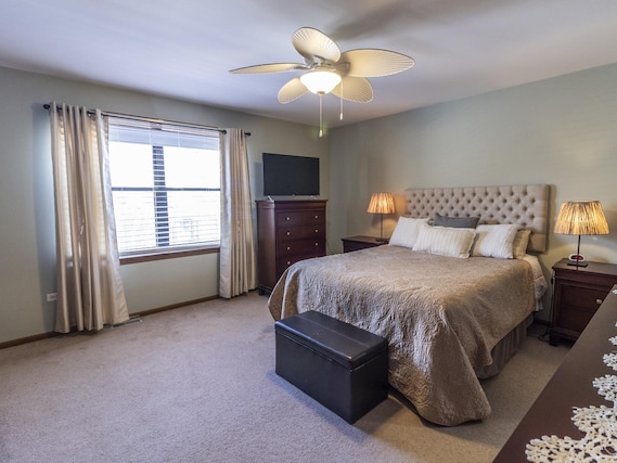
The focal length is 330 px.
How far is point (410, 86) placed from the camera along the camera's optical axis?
3.38 m

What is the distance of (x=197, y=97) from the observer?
3.89 metres

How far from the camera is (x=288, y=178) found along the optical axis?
4.90m

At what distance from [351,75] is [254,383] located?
2360 mm

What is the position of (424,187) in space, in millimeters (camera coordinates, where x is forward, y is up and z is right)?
(4333, 595, 1563)

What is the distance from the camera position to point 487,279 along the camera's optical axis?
2455mm

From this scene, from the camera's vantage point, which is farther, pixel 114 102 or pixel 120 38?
pixel 114 102

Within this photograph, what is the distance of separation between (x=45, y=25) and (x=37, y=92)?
119cm

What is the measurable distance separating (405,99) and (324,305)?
269 cm

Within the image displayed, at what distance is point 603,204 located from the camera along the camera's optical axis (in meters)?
2.95

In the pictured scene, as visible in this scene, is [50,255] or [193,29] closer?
[193,29]

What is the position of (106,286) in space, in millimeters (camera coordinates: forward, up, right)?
(3571, -591, -2146)

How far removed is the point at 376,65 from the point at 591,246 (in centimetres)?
275

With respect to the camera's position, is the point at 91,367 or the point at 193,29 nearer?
the point at 193,29

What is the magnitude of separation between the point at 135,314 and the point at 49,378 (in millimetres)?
1269

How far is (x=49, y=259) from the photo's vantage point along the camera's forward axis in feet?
10.9

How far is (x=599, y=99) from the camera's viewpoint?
9.55ft

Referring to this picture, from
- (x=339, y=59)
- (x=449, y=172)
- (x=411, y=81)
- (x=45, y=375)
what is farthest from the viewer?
(x=449, y=172)

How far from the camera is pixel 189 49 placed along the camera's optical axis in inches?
103

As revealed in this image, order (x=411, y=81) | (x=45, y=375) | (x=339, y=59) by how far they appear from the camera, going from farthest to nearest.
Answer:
(x=411, y=81) > (x=45, y=375) > (x=339, y=59)

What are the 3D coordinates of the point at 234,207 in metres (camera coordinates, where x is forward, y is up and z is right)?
(4.45, 0.32, -0.99)

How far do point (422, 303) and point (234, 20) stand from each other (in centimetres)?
220

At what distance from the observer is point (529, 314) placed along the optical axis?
3.07 metres
